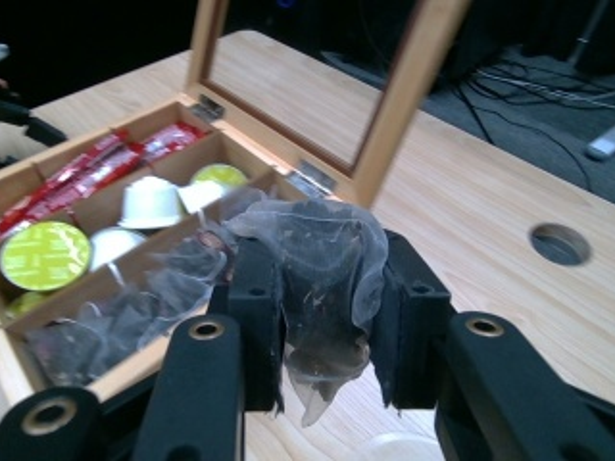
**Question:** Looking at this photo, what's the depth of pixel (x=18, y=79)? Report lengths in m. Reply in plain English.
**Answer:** 1.215m from the camera.

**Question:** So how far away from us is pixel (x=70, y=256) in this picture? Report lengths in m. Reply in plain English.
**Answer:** About 0.273m.

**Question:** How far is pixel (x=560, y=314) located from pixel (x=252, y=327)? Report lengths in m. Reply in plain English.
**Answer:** 0.330m or so.

